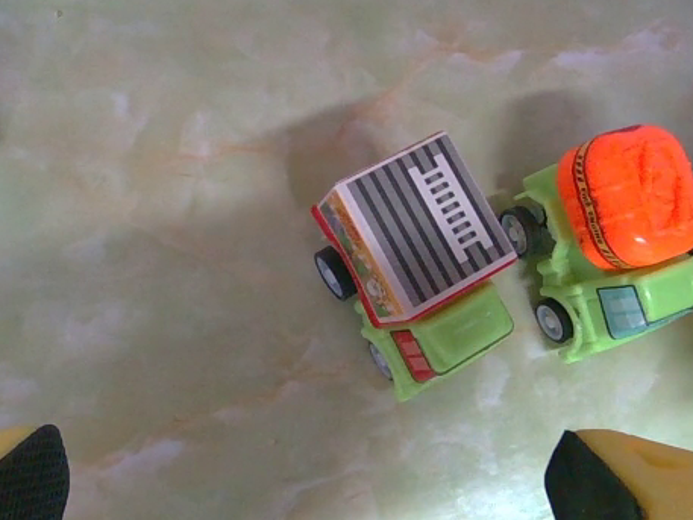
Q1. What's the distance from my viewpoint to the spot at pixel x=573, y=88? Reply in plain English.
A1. The spot at pixel x=573, y=88 has a depth from the camera of 7 inches.

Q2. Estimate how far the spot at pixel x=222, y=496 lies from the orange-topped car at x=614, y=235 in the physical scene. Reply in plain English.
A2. The distance separating the orange-topped car at x=614, y=235 and the spot at pixel x=222, y=496 is roughly 4 inches.

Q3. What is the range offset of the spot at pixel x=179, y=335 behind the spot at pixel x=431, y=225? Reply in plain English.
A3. The camera's distance to the spot at pixel x=179, y=335 is greater than its distance to the spot at pixel x=431, y=225 by 1 inch.

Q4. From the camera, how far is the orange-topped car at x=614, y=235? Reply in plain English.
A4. From where the picture was taken, the orange-topped car at x=614, y=235 is about 5 inches away.

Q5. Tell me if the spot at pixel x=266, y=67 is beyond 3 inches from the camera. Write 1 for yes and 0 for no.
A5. 1

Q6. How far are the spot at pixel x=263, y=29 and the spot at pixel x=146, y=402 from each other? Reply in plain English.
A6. A string stretched from the spot at pixel x=263, y=29 to the spot at pixel x=146, y=402 would measure 4 inches.

